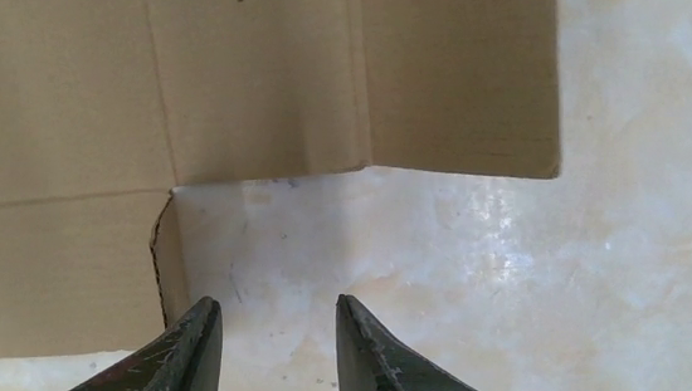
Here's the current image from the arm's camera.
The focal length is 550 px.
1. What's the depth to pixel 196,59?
Around 16.7 centimeters.
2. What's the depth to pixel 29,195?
Around 17.8 centimeters.
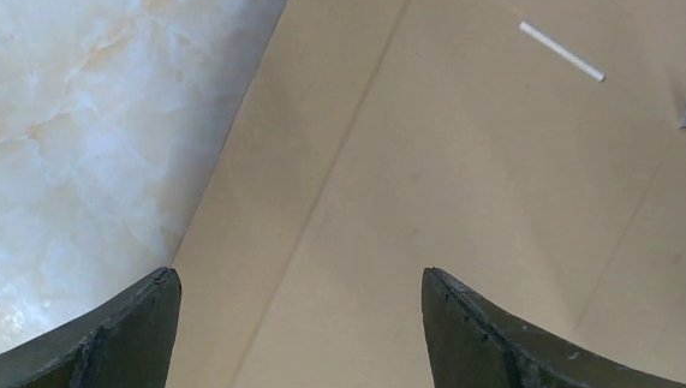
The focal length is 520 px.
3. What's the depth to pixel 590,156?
Around 29.3 centimeters.
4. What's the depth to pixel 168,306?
Around 13.4 centimeters.
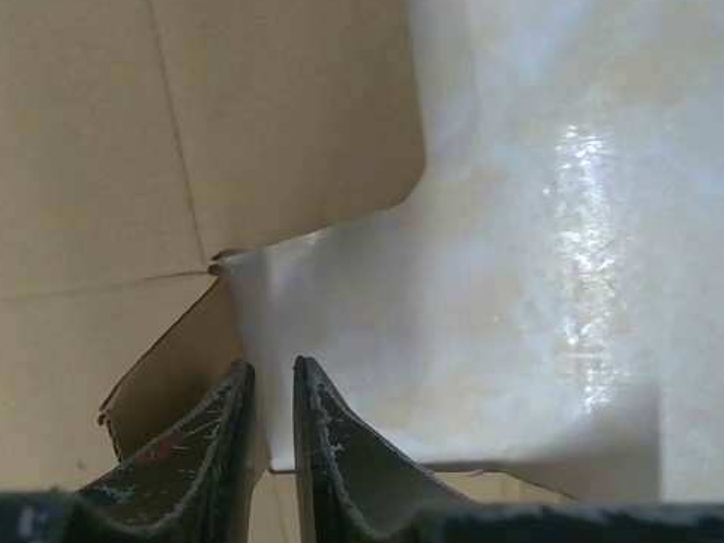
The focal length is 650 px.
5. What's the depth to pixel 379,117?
Around 14.6 centimeters.
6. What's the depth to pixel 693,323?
Around 15.2 centimeters.
